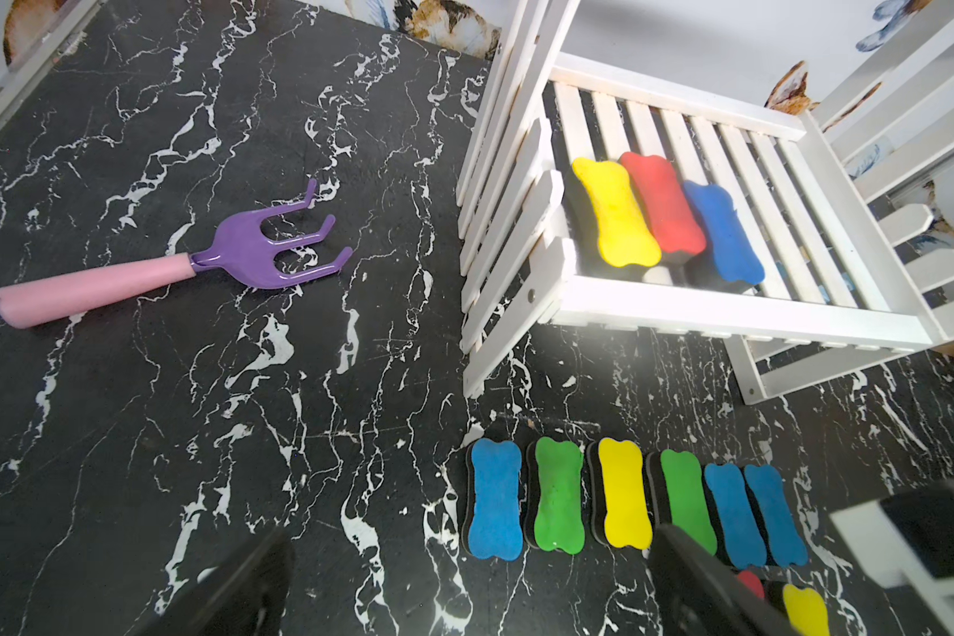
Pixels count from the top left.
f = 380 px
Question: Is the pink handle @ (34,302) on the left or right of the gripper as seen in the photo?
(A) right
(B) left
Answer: (B)

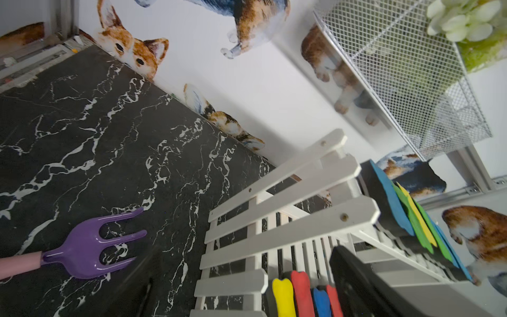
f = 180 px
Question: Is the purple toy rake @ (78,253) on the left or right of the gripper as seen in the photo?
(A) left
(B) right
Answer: (A)

